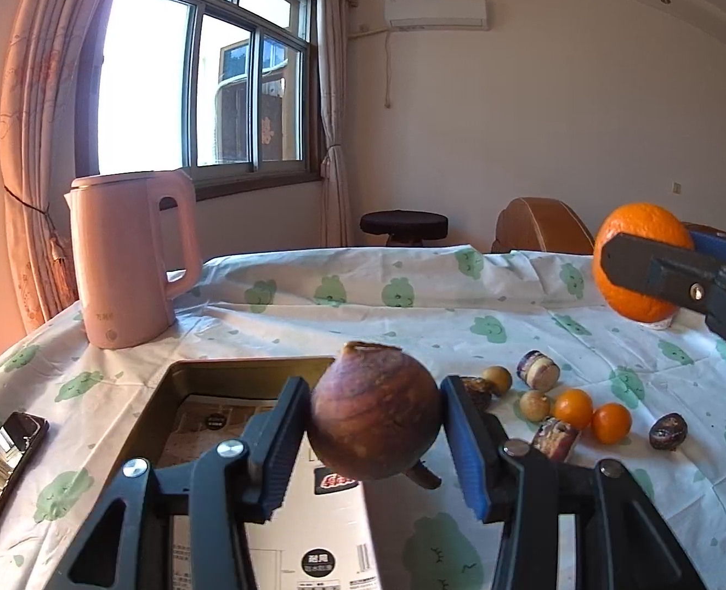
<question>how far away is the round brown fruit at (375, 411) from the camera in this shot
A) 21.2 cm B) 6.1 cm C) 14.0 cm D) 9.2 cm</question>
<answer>D</answer>
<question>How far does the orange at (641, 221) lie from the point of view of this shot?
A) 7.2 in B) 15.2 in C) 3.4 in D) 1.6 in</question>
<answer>C</answer>
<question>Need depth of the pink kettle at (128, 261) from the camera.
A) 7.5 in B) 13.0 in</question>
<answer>B</answer>
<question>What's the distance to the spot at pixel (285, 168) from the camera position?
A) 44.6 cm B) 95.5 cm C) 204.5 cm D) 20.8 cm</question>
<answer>C</answer>
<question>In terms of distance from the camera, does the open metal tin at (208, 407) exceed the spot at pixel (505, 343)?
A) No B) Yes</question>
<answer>A</answer>
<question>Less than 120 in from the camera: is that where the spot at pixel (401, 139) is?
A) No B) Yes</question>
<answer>B</answer>
